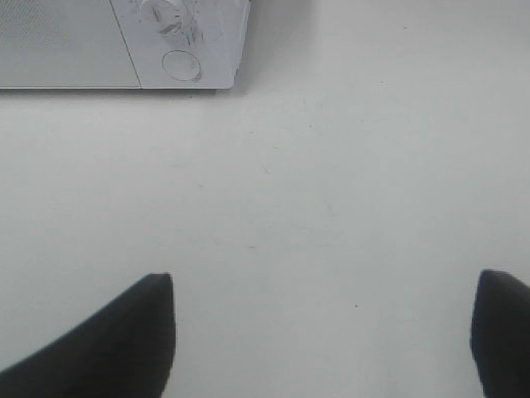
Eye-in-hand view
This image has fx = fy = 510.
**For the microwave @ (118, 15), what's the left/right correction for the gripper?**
Left 173 mm

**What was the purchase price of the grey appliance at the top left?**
The price of the appliance cannot be determined from the photo.

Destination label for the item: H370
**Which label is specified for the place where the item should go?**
The specified destination label is H370.

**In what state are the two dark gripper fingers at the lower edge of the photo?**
Open and apart

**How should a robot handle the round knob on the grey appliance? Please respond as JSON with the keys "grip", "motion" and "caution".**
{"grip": "hold the knob gently by its sides", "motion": "rotate it slowly", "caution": "do not pull or force it"}

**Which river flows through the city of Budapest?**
The Danube

